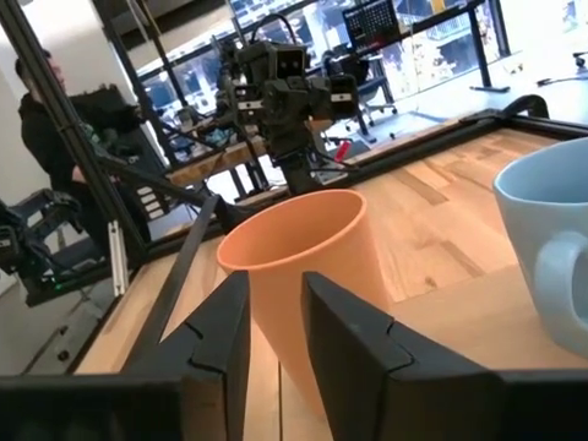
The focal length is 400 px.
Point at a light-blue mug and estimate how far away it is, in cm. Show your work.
Location: (569, 189)
Edges: (567, 141), (567, 348)
Apparent size = 348 − 141 = 207 px
Physical size ≈ 11.9 cm
Distance = focal length × physical size / apparent size = 400 × 11.9 / 207 = 23.0 cm
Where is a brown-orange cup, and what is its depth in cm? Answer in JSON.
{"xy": [306, 234], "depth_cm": 25.1}
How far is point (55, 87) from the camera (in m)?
0.744
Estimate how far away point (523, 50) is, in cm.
400.6
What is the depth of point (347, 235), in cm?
18.5
